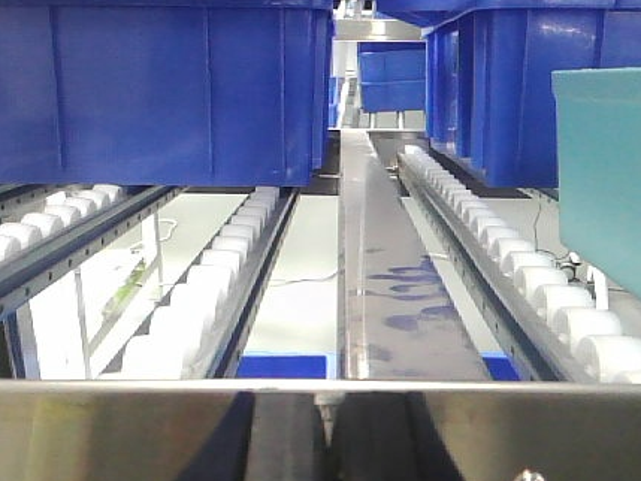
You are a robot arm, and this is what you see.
1. Let me know the depth of the roller lanes seen at x=215, y=306. Roughly is fine.
15 inches
2. Determine whether the surface at x=574, y=166 is located at a distance greater than 10 inches from the camera.
yes
3. is the surface at x=514, y=3 further away than 20 inches from cam
yes
